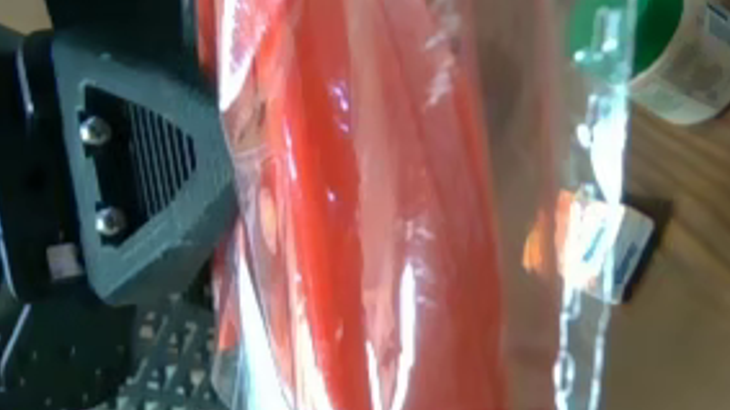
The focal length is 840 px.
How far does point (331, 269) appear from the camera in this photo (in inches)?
2.80

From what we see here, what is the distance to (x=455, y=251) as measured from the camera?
0.071 metres

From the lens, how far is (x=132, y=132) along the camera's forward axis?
177mm

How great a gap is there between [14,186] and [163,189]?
0.056 m

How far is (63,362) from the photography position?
0.294 m

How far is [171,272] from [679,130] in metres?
0.385

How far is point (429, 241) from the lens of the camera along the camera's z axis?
0.071 meters

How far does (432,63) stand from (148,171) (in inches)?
4.42

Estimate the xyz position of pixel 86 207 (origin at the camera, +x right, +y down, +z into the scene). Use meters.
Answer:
(-0.061, 0.001, 0.188)

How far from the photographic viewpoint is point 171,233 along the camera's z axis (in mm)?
166

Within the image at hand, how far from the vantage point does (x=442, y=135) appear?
0.237ft

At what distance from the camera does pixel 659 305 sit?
0.443 m

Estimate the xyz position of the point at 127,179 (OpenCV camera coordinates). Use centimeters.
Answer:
(-5.0, -0.5, 18.0)

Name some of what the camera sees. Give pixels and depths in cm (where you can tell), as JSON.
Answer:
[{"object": "bag", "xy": [372, 305], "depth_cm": 7.1}, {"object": "small green-capped bottle", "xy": [664, 39], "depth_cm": 42.0}, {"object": "small tag", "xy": [604, 251]}]

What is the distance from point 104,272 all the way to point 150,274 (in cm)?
1.7
